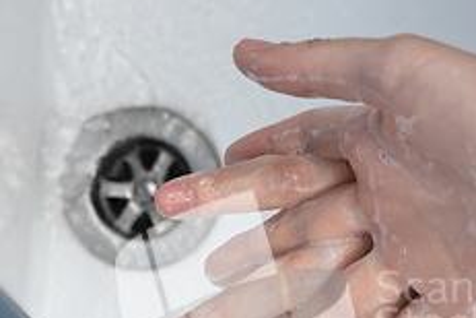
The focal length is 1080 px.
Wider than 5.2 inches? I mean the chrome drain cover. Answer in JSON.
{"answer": false}
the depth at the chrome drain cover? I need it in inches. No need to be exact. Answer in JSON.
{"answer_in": 18}
